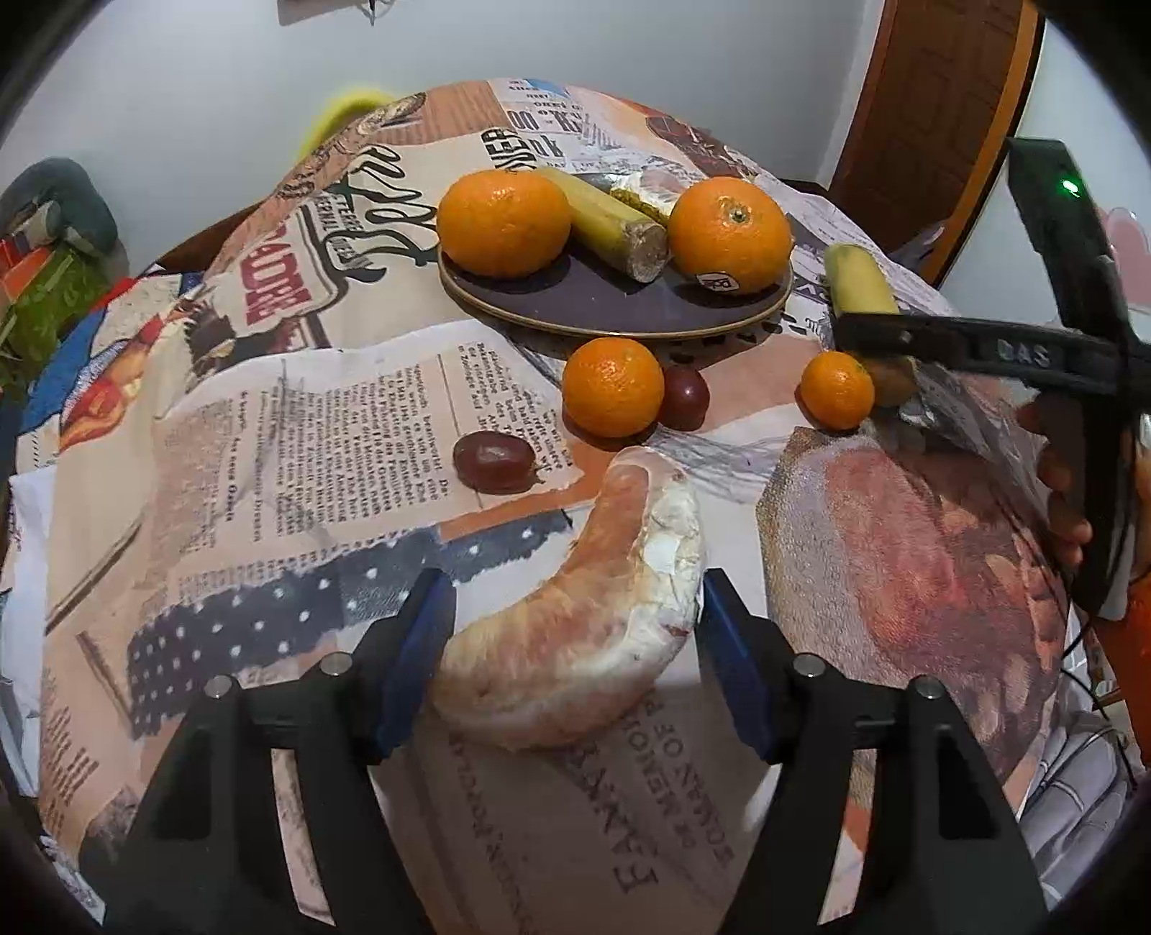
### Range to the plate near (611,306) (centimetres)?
Approx. 19.8 centimetres

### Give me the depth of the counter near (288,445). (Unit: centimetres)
Approx. 13.7 centimetres

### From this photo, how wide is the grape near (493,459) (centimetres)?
Approx. 2.6 centimetres

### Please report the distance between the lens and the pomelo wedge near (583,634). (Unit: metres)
Approx. 0.093 metres

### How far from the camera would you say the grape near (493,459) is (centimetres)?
Approx. 13.5 centimetres

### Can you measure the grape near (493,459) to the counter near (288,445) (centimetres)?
Approx. 8.0 centimetres

